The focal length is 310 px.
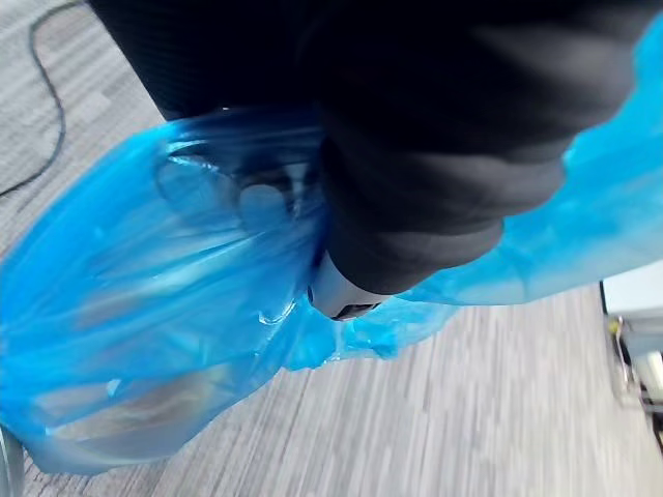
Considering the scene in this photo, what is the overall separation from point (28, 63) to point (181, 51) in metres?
0.706

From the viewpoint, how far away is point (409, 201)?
61 mm

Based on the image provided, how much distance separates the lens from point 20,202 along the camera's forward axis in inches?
18.59

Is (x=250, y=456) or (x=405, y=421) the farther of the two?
(x=405, y=421)

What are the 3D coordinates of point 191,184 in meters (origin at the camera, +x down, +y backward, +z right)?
(-0.022, -0.093, -0.044)

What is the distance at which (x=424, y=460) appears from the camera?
96.0cm

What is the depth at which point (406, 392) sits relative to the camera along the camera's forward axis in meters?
0.959

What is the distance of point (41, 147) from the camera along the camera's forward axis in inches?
19.72

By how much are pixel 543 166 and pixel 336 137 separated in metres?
0.041

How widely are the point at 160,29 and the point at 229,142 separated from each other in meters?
0.030

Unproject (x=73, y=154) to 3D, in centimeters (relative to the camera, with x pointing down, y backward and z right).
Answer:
(-17.3, -52.6, -44.7)

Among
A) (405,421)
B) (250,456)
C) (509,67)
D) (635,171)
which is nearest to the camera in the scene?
(509,67)

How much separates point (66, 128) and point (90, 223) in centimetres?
61.3

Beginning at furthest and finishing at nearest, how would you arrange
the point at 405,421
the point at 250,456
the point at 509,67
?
1. the point at 405,421
2. the point at 250,456
3. the point at 509,67

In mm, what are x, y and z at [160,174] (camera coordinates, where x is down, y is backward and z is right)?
(-24, -91, -52)

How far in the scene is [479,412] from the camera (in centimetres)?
122.9

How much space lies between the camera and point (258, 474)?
2.035ft

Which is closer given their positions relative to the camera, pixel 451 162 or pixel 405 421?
pixel 451 162

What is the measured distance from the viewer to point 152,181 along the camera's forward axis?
0.092 metres

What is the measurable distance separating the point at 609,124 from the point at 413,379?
39.84 inches

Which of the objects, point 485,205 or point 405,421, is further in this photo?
point 405,421

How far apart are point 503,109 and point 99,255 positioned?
11.6 centimetres

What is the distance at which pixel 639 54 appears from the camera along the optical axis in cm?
9.9
